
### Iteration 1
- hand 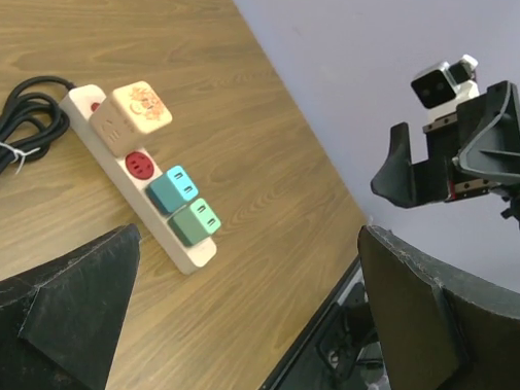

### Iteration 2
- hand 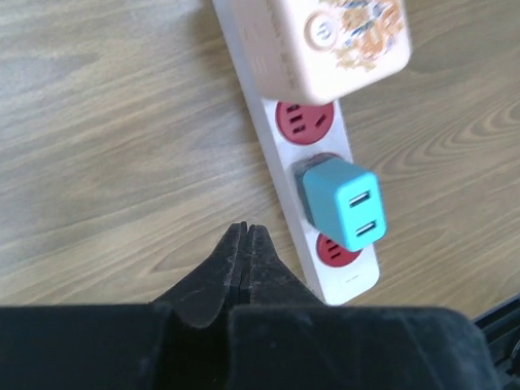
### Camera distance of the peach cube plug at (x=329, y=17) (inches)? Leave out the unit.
6.0

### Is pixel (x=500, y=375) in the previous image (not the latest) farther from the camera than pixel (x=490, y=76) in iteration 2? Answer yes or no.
No.

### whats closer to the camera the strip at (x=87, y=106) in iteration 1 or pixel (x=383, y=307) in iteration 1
pixel (x=383, y=307) in iteration 1

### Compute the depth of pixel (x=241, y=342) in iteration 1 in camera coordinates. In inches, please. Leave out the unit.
19.8

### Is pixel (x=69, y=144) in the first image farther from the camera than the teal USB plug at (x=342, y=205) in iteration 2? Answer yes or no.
Yes.

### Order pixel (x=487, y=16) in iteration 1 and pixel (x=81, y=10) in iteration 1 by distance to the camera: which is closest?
pixel (x=81, y=10) in iteration 1

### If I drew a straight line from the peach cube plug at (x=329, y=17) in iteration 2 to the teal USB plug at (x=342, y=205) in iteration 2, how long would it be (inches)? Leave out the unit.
3.4

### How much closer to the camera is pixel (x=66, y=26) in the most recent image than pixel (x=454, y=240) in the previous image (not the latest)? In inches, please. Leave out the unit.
25.2

